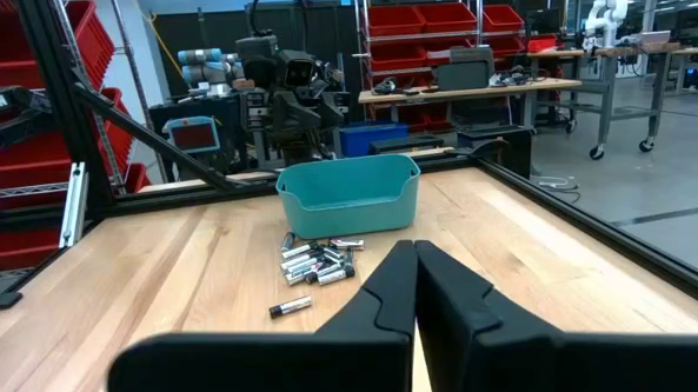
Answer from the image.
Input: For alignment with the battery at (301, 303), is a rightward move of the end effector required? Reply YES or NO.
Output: NO
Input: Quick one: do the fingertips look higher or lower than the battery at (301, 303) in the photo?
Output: In the photo, the fingertips appear higher than the battery at (301, 303).
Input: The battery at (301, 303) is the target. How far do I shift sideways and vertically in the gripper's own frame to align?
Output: It's 9.1 centimeters to the left and 19.2 centimeters down in the gripper's frame.
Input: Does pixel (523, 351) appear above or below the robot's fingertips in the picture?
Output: Pixel (523, 351) appears below the robot's fingertips in the picture.
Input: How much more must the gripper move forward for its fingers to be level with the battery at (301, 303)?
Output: Looks like 22.9 centimeters.
